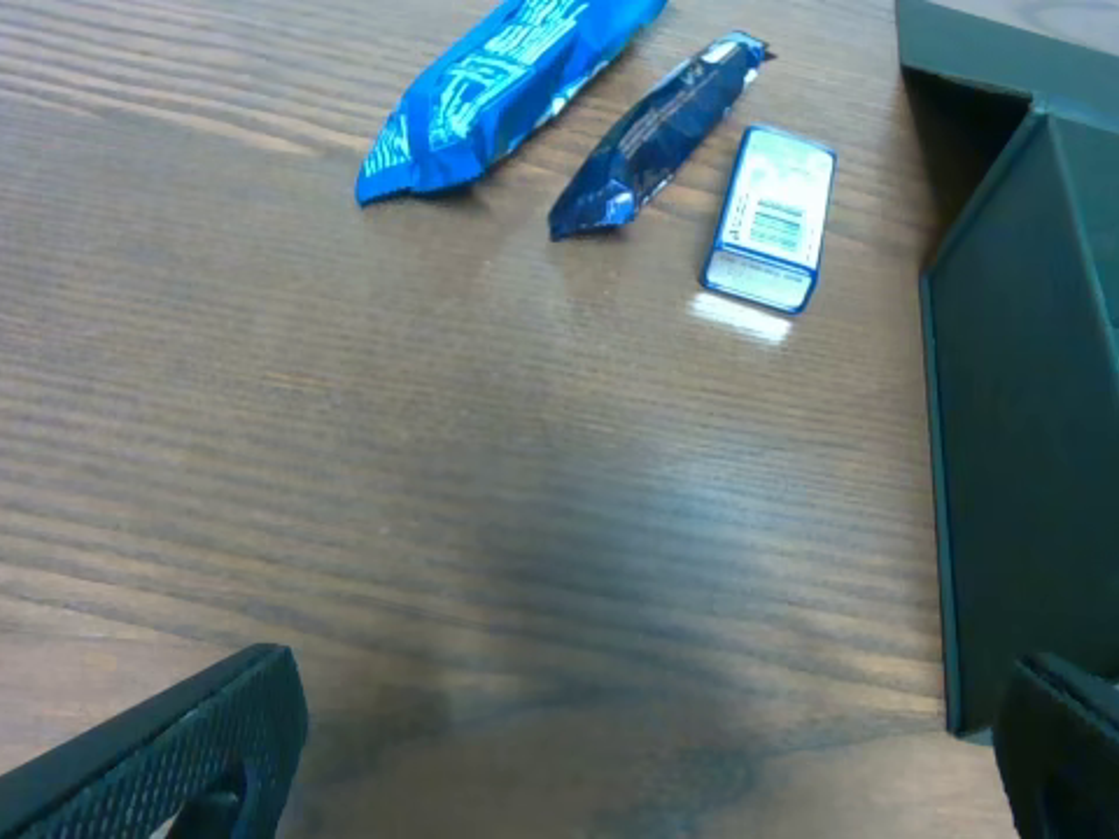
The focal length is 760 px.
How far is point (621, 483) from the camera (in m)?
0.229
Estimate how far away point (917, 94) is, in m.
0.385
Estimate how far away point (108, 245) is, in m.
0.242
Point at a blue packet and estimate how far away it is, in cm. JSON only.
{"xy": [667, 124], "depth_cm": 28.7}
